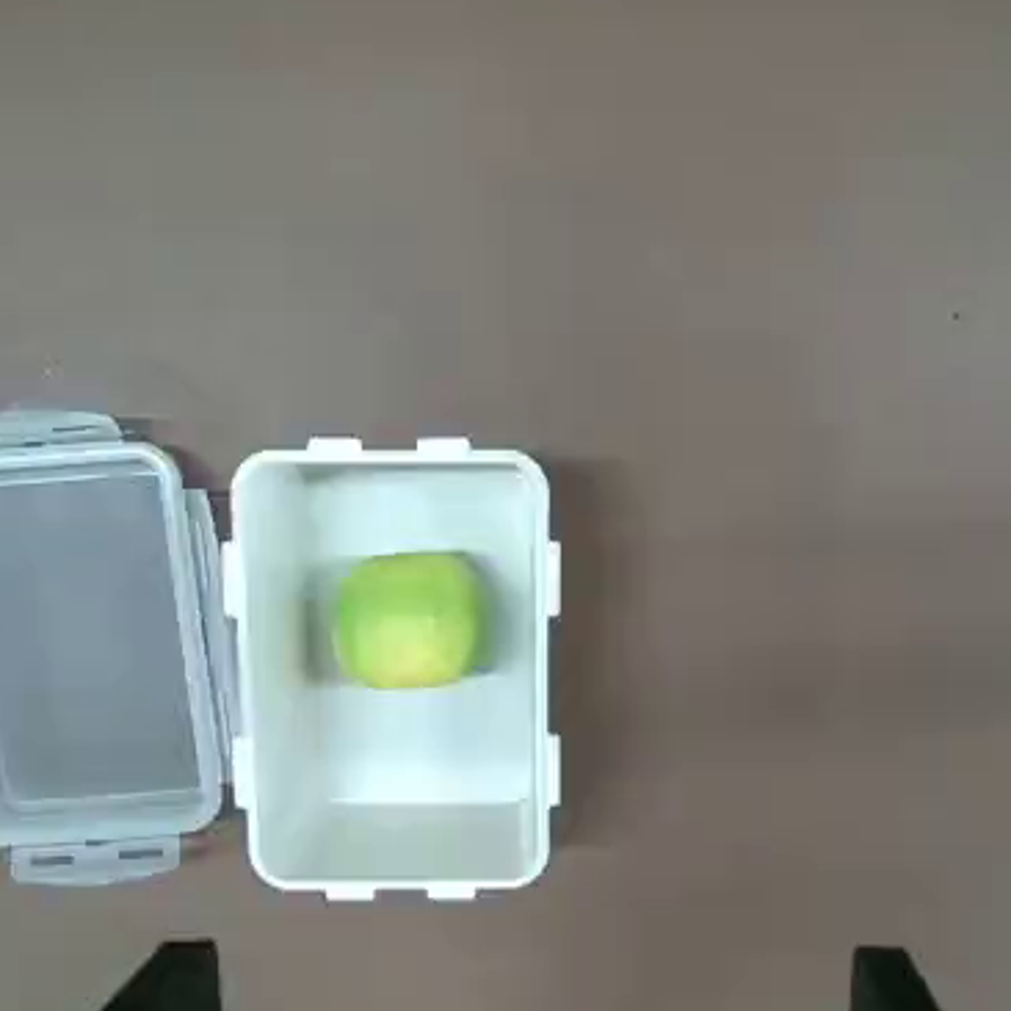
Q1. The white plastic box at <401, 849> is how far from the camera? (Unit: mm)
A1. roughly 577 mm

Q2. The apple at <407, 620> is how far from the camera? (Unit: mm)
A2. roughly 521 mm

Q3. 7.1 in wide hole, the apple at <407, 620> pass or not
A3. yes

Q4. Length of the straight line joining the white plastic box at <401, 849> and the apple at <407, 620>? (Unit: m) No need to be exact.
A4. roughly 0.14 m

